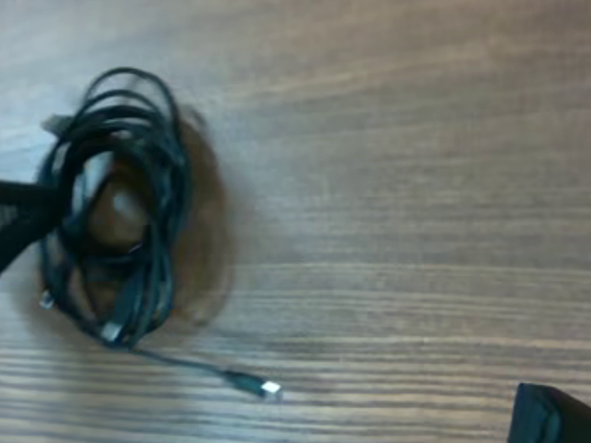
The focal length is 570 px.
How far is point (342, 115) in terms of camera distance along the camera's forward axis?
0.918ft

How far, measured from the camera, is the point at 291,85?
29.1 cm

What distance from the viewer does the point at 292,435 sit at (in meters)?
0.269

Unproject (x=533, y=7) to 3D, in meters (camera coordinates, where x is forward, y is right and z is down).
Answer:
(0.256, 0.104, -0.094)

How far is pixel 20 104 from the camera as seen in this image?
354 millimetres

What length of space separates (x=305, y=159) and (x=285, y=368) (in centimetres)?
10.2

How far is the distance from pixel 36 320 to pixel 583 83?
0.309 meters

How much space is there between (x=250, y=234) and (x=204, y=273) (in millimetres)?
32

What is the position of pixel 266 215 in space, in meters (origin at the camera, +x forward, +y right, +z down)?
(0.287, -0.015, -0.003)

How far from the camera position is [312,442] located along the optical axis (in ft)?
0.873

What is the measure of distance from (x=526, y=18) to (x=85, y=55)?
0.247 m

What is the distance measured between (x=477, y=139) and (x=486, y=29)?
0.052m

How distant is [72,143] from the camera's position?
0.310 metres

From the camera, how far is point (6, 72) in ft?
1.187

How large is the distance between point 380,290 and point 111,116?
17.2 cm

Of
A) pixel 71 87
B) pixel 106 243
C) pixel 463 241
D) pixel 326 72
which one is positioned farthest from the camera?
pixel 71 87

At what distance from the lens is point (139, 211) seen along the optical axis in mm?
312

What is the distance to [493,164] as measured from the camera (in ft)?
0.834

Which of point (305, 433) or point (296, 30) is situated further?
point (296, 30)

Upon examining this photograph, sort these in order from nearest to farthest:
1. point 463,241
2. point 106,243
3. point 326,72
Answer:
point 463,241 < point 326,72 < point 106,243

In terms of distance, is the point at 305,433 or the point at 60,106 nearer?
the point at 305,433

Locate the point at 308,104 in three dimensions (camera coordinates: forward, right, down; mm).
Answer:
(286, 6, -59)

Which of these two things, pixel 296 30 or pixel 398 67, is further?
pixel 296 30
